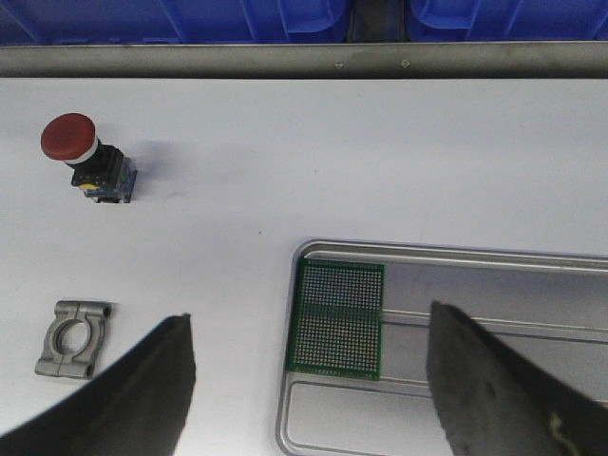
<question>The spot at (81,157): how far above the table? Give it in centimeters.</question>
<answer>6.5 centimeters.</answer>
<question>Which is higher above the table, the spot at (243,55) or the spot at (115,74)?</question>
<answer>The spot at (243,55).</answer>
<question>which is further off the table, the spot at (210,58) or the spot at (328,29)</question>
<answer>The spot at (328,29).</answer>
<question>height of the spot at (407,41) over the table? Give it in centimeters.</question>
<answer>2.8 centimeters.</answer>
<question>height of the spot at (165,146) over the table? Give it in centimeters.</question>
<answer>0.0 centimeters.</answer>
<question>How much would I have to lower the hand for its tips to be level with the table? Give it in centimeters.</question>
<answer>20.7 centimeters.</answer>
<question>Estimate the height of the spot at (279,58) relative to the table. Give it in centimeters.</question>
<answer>1.9 centimeters.</answer>
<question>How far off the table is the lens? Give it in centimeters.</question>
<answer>32.5 centimeters.</answer>
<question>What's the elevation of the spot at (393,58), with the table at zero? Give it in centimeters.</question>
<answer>1.8 centimeters.</answer>
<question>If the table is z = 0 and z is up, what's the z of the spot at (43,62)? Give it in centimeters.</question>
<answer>1.5 centimeters.</answer>
